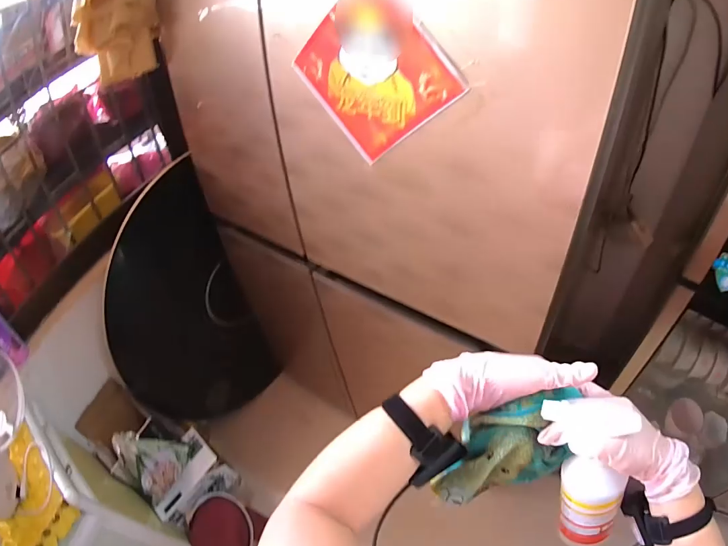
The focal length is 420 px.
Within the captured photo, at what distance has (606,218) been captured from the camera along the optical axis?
98.4 centimetres

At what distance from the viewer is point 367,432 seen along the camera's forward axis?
1.168ft

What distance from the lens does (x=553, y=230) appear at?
0.50 metres

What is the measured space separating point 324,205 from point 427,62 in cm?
34.4

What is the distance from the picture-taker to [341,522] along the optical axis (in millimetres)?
332

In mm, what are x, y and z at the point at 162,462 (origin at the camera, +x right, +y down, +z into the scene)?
(-602, 489, 985)

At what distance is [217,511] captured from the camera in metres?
1.05

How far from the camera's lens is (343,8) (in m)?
0.45

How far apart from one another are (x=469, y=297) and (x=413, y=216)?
0.16 m

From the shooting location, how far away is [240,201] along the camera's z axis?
93.4 cm

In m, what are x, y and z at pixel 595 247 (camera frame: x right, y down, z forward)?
(0.649, -0.086, 1.050)

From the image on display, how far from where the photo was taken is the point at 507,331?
2.080ft

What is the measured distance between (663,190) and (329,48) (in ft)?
2.83

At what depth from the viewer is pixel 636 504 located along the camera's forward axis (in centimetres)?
32.7

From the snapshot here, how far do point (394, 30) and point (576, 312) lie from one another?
1184 mm

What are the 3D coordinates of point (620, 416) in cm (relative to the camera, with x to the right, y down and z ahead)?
(22.7, 12.8, 30.5)

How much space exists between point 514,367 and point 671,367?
2.308 ft

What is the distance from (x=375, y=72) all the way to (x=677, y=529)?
2.064 feet
